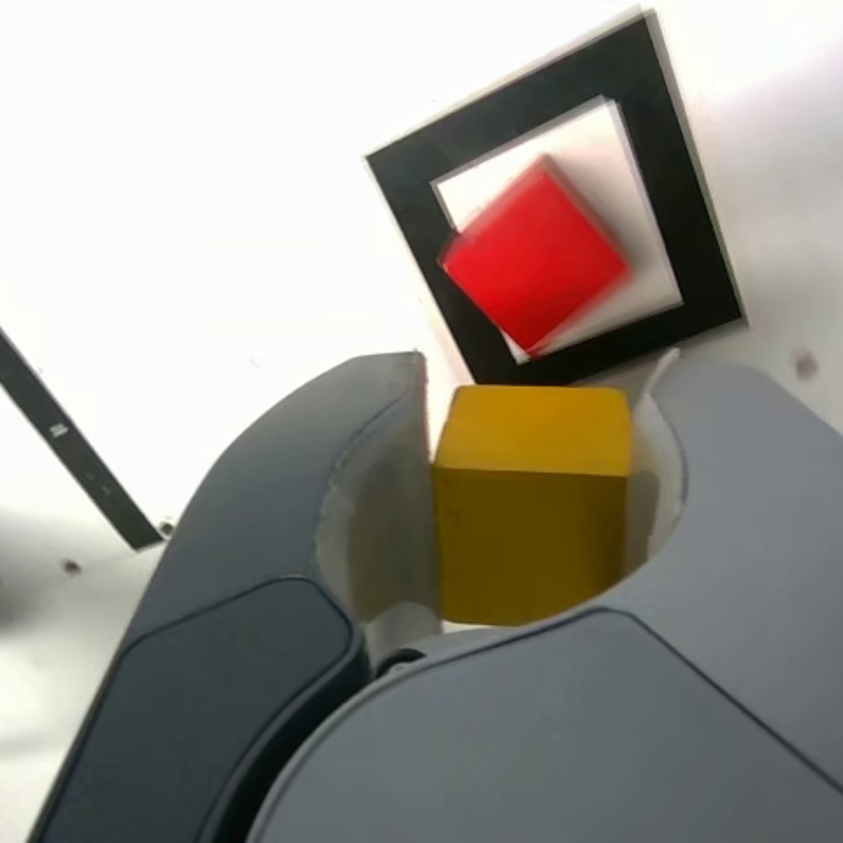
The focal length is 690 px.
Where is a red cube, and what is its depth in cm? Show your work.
Pixel: (534, 259)
Endpoints: (478, 305), (591, 213)
Size in pixels = √((591 - 478)² + (305 - 213)²) = 146 px
True size ≈ 4.4 cm
Depth = focal length × true size / size in pixels = 690 × 4.4 / 146 = 20.8 cm
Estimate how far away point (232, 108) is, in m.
0.229
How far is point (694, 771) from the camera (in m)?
0.051
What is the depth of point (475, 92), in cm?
21.7
